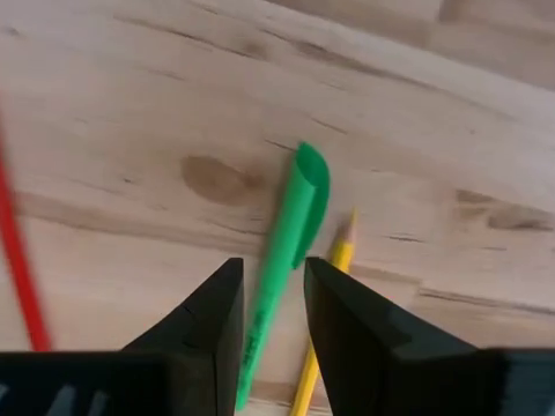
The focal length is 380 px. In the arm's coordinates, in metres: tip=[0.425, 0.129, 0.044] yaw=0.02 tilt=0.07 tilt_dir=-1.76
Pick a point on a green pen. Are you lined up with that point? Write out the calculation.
Green pen: at (309, 184)
Spot straight below the gripper: (270, 208)
Offset right in the image ≈ 0.013 m
Offset up in the image ≈ 0.014 m
Image right, in the arm's axes = (cos(yaw), sin(yaw)) = (cos(0.02), sin(0.02)) = (1.000, 0.020)
Image up, in the arm's axes = (-sin(yaw), cos(yaw)) = (-0.020, 1.000)
Move = offset right × image right + offset up × image up = 0.013 × (1.000, 0.020) + 0.014 × (-0.020, 1.000) = (0.013, 0.014) m
Target = tip + move = (0.425, 0.129) + (0.013, 0.014) = (0.438, 0.143) m
Length of the move = √(0.013² + 0.014²) = 0.019 m
Lined up (within 0.02 m)? 0.019 < 0.02, so yes
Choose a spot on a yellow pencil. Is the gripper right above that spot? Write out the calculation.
Yellow pencil: at (345, 243)
Spot straight below the gripper: (270, 208)
Offset right in the image ≈ 0.032 m
Offset up in the image ≈ -0.016 m
Image right, in the arm's axes = (cos(yaw), sin(yaw)) = (cos(0.02), sin(0.02)) = (1.000, 0.020)
Image up, in the arm's axes = (-sin(yaw), cos(yaw)) = (-0.020, 1.000)
Move = offset right × image right + offset up × image up = 0.032 × (1.000, 0.020) + (-0.016) × (-0.020, 1.000) = (0.032, -0.015) m
Target = tip + move = (0.425, 0.129) + (0.032, -0.015) = (0.457, 0.114) m
Length of the move = √(0.032² + (-0.015)²) = 0.035 m
Lined up (within 0.02 m)? 0.035 ≥ 0.02, so no
